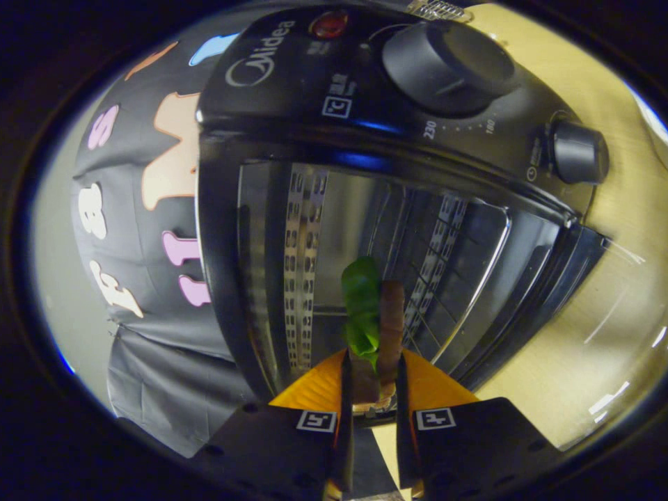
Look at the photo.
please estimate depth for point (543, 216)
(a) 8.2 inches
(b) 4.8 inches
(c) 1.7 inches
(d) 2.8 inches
(d) 2.8 inches
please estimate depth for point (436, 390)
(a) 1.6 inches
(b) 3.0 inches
(b) 3.0 inches
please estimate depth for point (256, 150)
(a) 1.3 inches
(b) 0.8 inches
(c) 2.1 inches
(c) 2.1 inches
